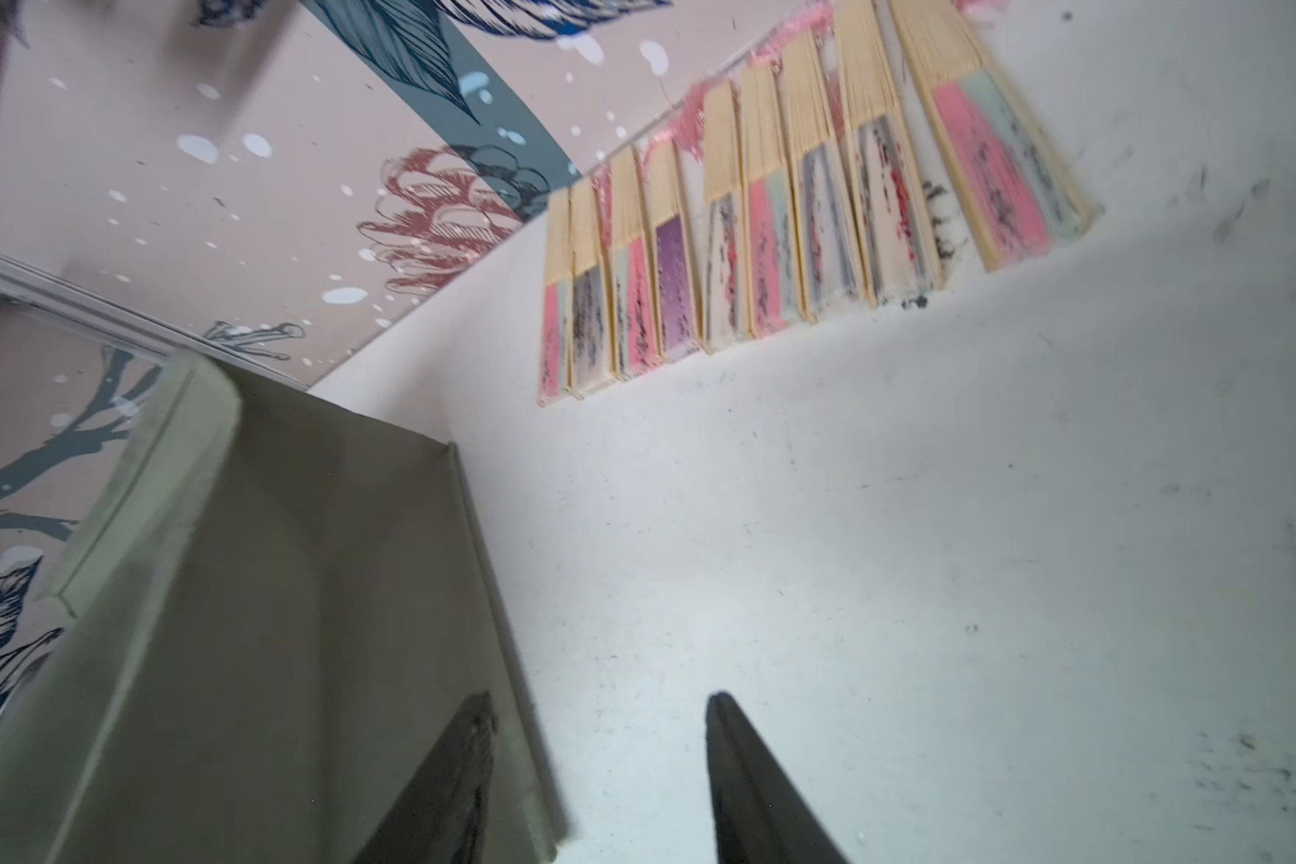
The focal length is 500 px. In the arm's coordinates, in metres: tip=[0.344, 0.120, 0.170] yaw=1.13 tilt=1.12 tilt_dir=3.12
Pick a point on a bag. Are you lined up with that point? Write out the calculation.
Bag: pixel (278, 612)
Spot straight below the gripper: (846, 728)
Offset right in the picture ~ -0.244 m
Offset up in the picture ~ 0.050 m
Picture right, in the arm's axes = (cos(yaw), sin(yaw)) = (cos(1.13), sin(1.13)) = (0.427, 0.904)
Picture up, in the arm's axes = (-sin(yaw), cos(yaw)) = (-0.904, 0.427)
Move = offset right * picture right + offset up * picture up = -0.244 * (0.427, 0.904) + 0.050 * (-0.904, 0.427) = (-0.149, -0.199) m
Target = tip + move = (0.344, 0.120) + (-0.149, -0.199) = (0.195, -0.079) m
Distance to move = sqrt((-0.149)**2 + (-0.199)**2) = 0.249 m
Lined up (within 0.02 m)? 0.249 >= 0.02, so no
